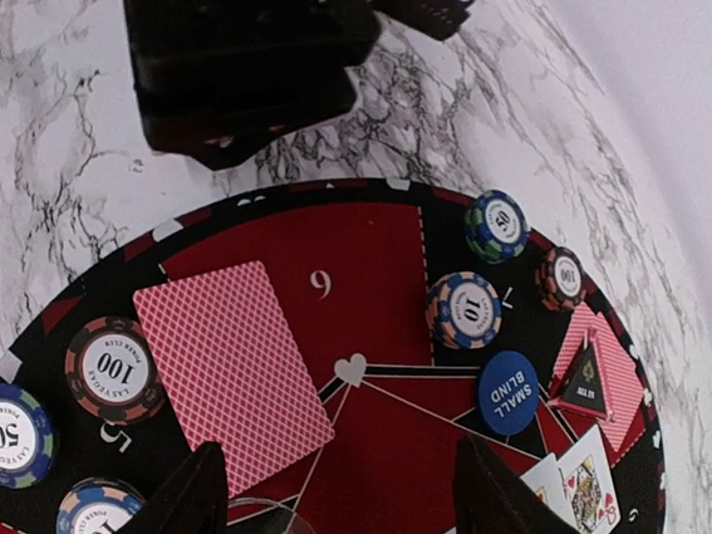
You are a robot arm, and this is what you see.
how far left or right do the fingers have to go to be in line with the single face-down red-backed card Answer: 0.043 m to the left
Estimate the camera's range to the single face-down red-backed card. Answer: 0.169 m
